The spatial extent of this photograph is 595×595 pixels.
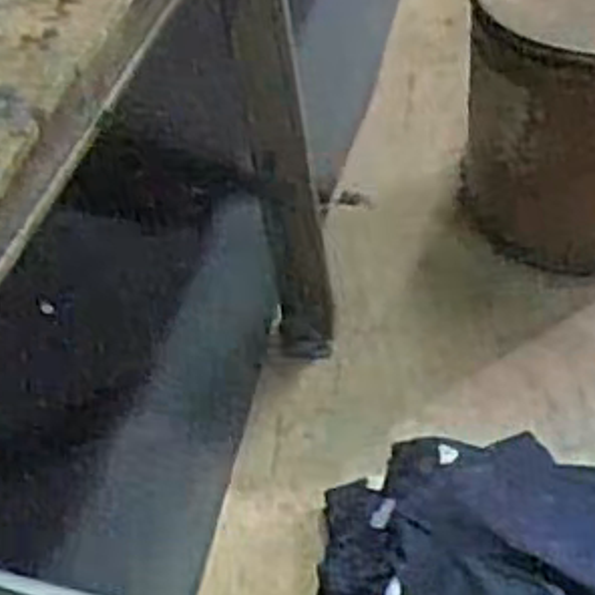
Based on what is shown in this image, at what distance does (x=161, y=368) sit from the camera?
1679 mm

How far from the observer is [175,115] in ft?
5.14

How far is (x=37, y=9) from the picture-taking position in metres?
0.89

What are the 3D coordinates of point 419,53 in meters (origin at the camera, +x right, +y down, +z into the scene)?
(0.228, -0.459, 2.175)

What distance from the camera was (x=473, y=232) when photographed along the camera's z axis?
1790 mm

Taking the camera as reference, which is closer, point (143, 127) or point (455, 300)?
point (143, 127)

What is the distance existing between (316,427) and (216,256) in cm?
28.8

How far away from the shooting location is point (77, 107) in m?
0.80

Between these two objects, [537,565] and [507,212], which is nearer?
[537,565]

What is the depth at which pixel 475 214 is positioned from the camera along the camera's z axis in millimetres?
1744

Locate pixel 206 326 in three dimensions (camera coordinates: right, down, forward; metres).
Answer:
(-0.133, 0.042, 1.681)

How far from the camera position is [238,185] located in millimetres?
1652

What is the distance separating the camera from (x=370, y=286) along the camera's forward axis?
5.769 ft

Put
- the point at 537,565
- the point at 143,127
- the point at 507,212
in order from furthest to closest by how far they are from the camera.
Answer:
the point at 507,212 > the point at 143,127 > the point at 537,565

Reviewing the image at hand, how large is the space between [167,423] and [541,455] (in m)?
0.53

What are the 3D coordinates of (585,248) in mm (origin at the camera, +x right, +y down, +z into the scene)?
(438, -76, 1784)

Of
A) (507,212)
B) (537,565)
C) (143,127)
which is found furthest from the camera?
(507,212)

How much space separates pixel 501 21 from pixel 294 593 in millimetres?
781

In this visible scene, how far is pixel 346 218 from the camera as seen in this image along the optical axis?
1.88 m

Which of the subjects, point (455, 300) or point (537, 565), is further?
point (455, 300)

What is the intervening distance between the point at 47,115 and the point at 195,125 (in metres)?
0.81

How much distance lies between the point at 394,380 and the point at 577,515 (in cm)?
36.9

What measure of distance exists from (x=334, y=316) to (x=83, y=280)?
37.3cm
